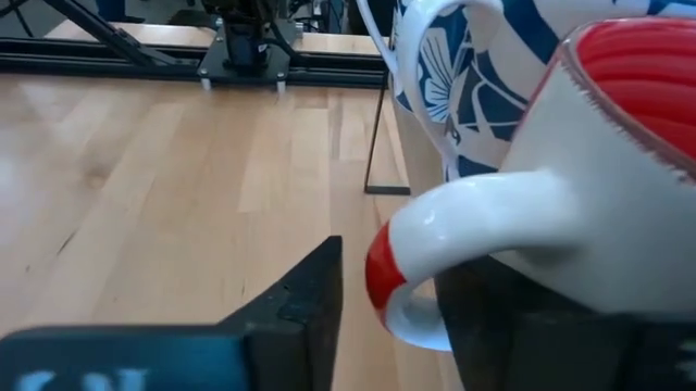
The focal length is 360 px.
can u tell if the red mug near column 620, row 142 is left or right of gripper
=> right
